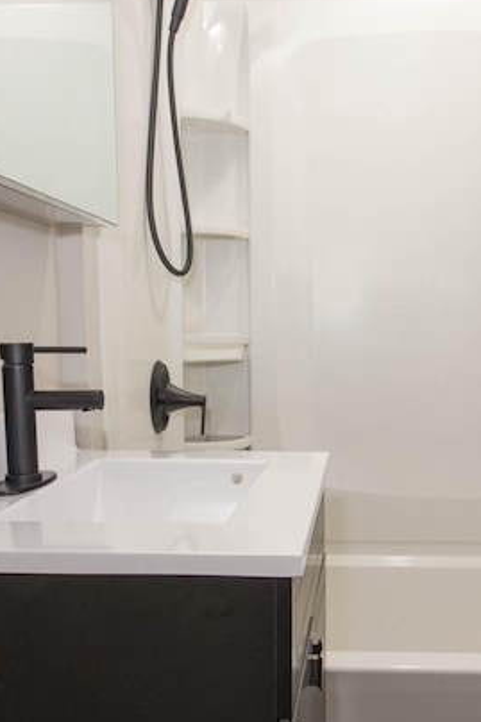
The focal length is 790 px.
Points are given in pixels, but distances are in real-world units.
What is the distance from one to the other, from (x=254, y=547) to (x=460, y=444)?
1594 millimetres

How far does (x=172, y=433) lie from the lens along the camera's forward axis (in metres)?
2.17

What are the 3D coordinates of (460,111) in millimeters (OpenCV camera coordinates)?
(644, -717, 2271)

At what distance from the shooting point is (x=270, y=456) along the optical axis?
4.86 ft

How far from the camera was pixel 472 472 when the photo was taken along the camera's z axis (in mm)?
2303

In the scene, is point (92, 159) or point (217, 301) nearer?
point (92, 159)

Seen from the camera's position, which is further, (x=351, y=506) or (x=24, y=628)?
(x=351, y=506)

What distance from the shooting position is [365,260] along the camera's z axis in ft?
7.63

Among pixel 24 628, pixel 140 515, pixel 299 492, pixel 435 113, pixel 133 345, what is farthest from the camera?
pixel 435 113

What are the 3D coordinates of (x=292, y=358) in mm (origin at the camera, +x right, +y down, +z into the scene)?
(164, -2, 2375)

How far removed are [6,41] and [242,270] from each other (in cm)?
130

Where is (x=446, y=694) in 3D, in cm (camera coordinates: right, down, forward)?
(43, 69, 154)

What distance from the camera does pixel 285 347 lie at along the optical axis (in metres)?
2.38

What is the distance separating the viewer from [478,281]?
227cm

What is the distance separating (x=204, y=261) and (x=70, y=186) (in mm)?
1064

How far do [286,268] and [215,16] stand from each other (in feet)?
2.45

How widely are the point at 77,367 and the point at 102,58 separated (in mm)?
596

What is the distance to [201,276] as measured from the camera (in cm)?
244

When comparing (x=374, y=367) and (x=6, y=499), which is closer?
(x=6, y=499)

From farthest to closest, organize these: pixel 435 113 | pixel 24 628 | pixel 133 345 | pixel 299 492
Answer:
pixel 435 113
pixel 133 345
pixel 299 492
pixel 24 628

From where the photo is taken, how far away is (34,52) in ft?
4.20

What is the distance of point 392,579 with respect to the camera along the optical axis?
2239 mm

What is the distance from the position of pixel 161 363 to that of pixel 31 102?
0.90 m
